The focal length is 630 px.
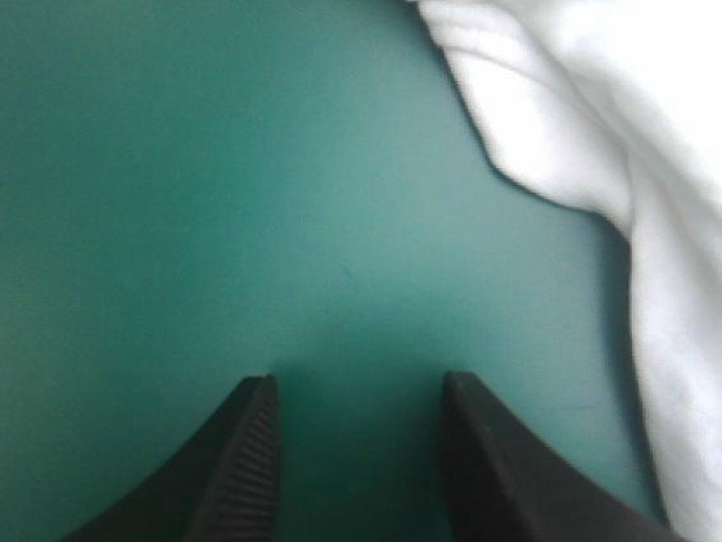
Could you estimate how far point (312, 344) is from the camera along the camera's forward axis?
126 mm

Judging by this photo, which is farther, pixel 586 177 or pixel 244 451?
pixel 586 177

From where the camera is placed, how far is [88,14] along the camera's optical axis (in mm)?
133

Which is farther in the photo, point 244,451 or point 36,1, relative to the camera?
point 36,1

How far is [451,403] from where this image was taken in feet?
0.36

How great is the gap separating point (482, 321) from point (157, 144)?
2.97 inches

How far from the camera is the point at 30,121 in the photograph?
5.27 inches

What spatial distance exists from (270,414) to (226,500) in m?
0.03

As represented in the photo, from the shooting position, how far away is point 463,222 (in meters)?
0.13

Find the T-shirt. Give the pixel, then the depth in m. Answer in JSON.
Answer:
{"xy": [604, 105], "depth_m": 0.113}

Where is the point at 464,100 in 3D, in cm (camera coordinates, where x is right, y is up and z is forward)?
(2.1, 3.4, 12.7)

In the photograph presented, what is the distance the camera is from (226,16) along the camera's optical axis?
0.13 metres

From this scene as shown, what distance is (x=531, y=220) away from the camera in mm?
125

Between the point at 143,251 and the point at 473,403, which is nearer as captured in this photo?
the point at 473,403

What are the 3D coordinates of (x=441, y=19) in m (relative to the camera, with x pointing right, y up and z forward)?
(0.016, 0.049, 0.124)

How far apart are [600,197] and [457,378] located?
4.3cm

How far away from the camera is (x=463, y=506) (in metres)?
0.10
